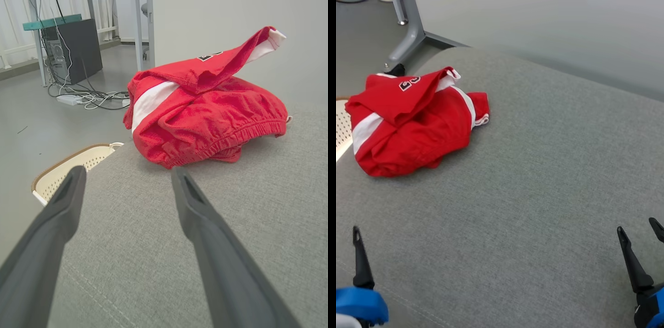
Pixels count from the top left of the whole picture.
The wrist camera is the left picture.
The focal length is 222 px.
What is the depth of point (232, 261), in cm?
6.2
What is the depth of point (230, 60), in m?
0.259
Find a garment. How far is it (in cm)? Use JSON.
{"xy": [208, 118], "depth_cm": 24.1}
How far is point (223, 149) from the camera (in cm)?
26.7
